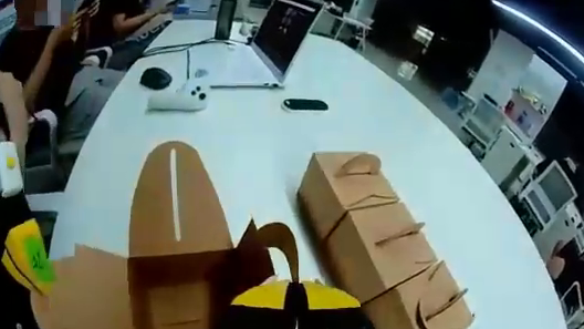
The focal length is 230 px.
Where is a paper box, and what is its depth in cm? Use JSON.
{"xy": [342, 182], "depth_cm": 27.7}
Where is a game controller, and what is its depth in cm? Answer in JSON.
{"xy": [190, 98], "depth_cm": 41.7}
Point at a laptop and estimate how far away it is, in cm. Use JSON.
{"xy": [261, 64], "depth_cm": 67.5}
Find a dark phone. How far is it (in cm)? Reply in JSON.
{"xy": [295, 104], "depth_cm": 53.7}
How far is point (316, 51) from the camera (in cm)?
105.1
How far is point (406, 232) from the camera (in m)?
0.238
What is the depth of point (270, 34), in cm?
66.5
